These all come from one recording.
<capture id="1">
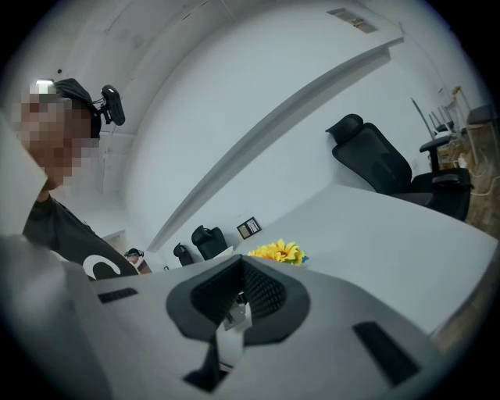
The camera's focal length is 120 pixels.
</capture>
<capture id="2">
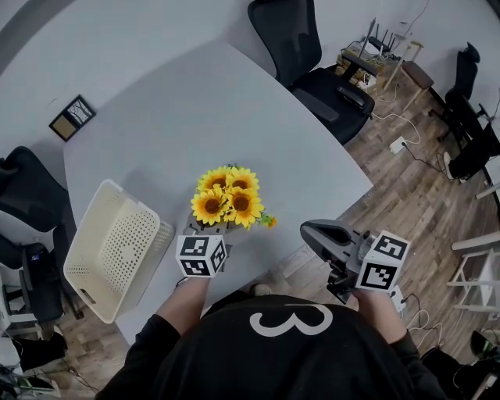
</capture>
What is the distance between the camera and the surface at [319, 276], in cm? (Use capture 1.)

6.3 cm

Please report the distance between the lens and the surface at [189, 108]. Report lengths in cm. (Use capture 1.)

95.7 cm

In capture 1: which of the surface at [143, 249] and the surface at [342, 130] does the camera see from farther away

the surface at [143, 249]

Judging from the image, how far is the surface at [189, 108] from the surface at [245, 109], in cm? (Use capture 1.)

62.8 cm

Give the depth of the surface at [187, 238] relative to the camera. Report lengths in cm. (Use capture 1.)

150.1 cm

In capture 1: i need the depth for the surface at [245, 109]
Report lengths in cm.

80.0 cm

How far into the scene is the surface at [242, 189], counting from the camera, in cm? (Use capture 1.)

110.0 cm

